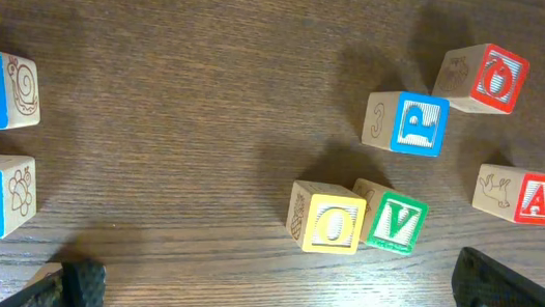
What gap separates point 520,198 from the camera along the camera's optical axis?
195 millimetres

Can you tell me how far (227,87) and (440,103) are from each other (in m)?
0.110

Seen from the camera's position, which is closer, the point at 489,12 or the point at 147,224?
the point at 147,224

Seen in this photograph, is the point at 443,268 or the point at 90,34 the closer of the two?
the point at 90,34

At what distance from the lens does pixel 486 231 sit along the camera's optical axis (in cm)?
23.2

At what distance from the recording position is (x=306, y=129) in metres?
0.191

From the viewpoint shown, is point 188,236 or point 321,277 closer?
point 188,236

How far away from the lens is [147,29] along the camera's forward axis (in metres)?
0.165

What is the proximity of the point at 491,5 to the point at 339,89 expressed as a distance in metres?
0.111

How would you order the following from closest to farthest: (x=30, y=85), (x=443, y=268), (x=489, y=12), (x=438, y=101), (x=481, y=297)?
(x=481, y=297)
(x=30, y=85)
(x=438, y=101)
(x=489, y=12)
(x=443, y=268)

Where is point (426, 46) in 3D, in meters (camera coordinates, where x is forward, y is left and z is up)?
(0.200, -0.091, 0.064)

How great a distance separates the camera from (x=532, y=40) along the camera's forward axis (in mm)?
217

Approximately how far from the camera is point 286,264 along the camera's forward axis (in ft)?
0.659

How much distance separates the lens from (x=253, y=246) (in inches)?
7.64

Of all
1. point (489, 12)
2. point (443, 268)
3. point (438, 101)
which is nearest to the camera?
point (438, 101)

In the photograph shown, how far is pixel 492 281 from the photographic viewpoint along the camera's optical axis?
74 millimetres

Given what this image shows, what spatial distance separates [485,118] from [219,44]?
174 mm

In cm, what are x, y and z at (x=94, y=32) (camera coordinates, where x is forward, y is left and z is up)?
(16.0, 8.5, 5.8)

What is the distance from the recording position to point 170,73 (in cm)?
17.0

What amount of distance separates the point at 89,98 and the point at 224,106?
2.60 inches

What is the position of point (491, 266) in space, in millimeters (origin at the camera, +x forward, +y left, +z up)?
(76, -50, -26)

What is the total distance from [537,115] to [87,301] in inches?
10.78

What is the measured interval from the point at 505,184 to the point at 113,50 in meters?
0.232
